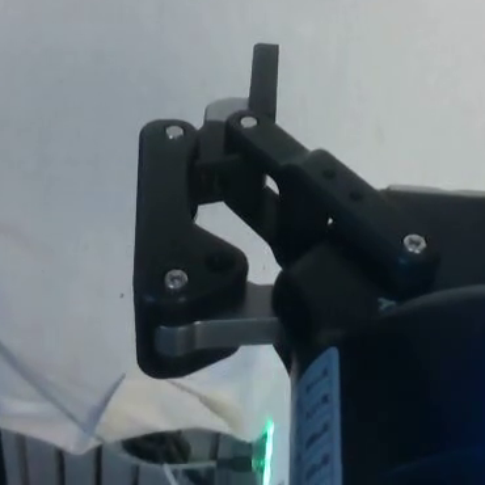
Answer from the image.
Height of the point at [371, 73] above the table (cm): 0
